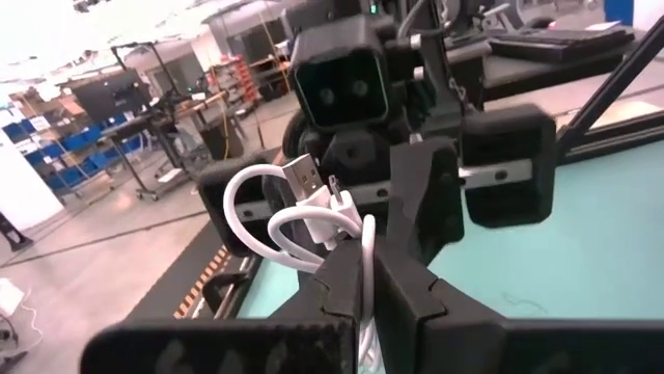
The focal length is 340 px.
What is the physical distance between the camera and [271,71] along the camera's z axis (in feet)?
15.872

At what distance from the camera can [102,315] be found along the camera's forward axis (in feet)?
7.291

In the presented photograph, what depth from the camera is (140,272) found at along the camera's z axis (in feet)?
8.391

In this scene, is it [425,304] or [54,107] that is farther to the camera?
[54,107]

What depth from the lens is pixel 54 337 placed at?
2184mm

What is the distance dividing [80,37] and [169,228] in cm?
304.7

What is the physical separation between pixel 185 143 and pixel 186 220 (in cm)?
124.2

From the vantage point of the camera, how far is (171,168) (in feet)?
13.449

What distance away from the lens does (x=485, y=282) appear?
1.262 ft

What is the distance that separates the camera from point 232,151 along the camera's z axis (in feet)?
12.746

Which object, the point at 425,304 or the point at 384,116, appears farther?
the point at 384,116

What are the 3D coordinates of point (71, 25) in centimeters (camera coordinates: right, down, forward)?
(-329.0, -205.0, 414.3)

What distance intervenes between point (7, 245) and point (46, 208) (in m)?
0.631

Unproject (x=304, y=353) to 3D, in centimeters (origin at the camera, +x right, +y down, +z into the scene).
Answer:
(-0.3, 1.7, 3.5)

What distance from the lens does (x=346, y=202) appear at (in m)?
0.115

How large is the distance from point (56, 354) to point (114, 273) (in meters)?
0.758

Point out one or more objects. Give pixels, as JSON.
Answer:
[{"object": "white bundled USB-C cable", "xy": [310, 212]}]

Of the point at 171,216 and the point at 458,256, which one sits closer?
the point at 458,256
